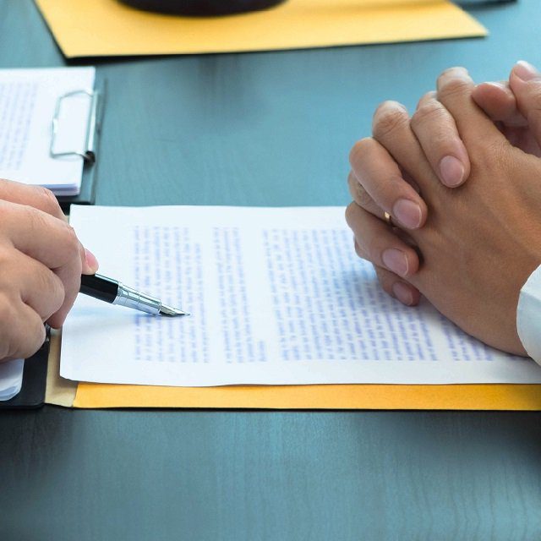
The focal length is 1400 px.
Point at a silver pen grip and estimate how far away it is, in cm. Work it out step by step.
Pixel: (137, 300)
Edge pixels: (117, 293), (160, 308)
Size in the image = √((160 - 117)² + (308 - 293)²) = 46 px
True size ≈ 2.3 cm
Distance from the camera = focal length · true size / size in the image = 1400 · 2.3 / 46 = 70.0 cm
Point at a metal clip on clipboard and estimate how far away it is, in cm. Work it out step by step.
Pixel: (90, 127)
Edge pixels: (73, 155), (84, 89)
Size in the image = √((84 - 73)² + (155 - 89)²) = 67 px
True size ≈ 4.2 cm
Distance from the camera = focal length · true size / size in the image = 1400 · 4.2 / 67 = 87.8 cm
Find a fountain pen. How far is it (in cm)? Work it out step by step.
Pixel: (124, 296)
Edge pixels: (81, 281), (188, 314)
Size in the image = √((188 - 81)² + (314 - 281)²) = 112 px
True size ≈ 5.7 cm
Distance from the camera = focal length · true size / size in the image = 1400 · 5.7 / 112 = 71.2 cm
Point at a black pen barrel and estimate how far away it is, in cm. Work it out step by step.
Pixel: (99, 287)
Edge pixels: (81, 281), (117, 293)
Size in the image = √((117 - 81)² + (293 - 281)²) = 38 px
True size ≈ 1.9 cm
Distance from the camera = focal length · true size / size in the image = 1400 · 1.9 / 38 = 70.0 cm
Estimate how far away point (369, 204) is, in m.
0.77
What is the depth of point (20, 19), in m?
1.12
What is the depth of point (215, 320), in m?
0.72
